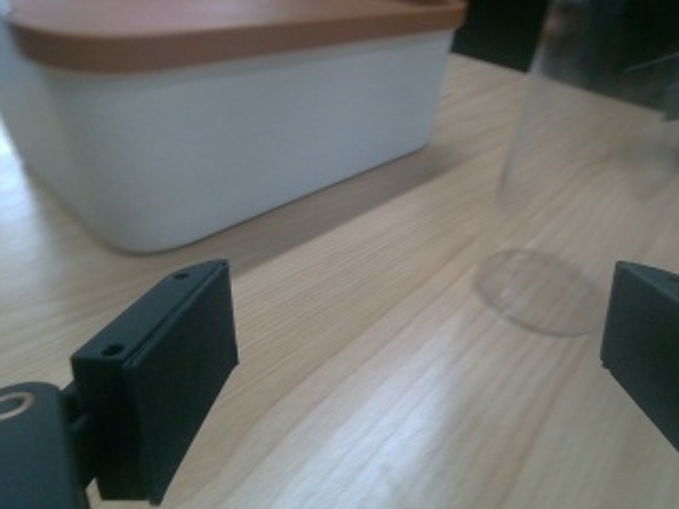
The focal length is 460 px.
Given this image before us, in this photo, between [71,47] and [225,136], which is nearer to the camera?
[71,47]

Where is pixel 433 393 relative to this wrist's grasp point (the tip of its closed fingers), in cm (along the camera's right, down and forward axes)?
(1.5, 4.4, 5.5)

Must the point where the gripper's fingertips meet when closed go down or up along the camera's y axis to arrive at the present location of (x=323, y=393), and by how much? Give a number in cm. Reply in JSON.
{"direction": "down", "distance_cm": 4.2}

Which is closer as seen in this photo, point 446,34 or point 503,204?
point 503,204

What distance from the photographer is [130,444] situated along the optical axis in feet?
0.225

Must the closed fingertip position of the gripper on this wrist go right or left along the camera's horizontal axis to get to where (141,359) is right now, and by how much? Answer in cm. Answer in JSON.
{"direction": "left", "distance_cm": 4.8}

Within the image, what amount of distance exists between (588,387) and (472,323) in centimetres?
5.2

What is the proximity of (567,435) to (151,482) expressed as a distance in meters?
0.138

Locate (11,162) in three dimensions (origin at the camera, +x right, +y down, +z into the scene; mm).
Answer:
(-200, -57, 299)

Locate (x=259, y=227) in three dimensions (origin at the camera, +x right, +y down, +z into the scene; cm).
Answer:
(-4.2, -1.4, 24.9)

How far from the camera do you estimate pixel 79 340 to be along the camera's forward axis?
18.2 cm

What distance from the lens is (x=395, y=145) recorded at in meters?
0.313

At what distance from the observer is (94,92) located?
17.2 centimetres

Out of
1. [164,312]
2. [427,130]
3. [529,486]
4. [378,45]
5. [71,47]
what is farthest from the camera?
[427,130]

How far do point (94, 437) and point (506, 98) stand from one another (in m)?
0.479

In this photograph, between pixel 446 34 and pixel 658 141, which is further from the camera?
pixel 446 34

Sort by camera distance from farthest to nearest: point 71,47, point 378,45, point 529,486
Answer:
point 378,45
point 71,47
point 529,486

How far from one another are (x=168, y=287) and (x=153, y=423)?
2.6 centimetres

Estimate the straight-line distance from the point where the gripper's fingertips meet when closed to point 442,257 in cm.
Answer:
12.7

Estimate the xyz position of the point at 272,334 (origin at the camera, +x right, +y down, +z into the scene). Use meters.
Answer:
(-0.026, 0.032, 0.189)

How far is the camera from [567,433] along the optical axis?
15.4 cm

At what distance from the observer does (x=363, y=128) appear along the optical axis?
27.7 centimetres

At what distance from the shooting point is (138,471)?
0.070 m

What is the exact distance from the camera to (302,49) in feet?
0.707

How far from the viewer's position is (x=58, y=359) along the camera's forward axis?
0.575ft

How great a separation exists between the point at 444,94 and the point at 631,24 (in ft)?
1.129

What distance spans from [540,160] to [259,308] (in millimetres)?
127
